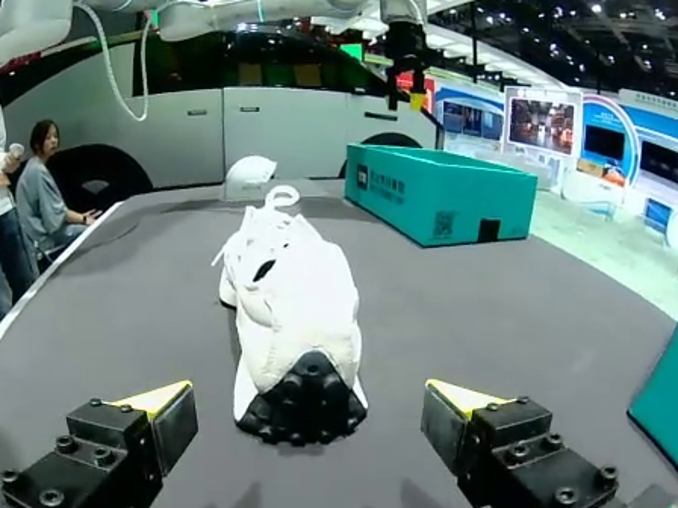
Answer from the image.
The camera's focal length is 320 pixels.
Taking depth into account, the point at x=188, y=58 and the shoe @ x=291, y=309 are 273.7cm apart.
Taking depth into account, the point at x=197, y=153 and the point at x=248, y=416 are 258.6cm apart.
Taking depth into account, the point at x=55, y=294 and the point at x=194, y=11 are 62.4cm apart.
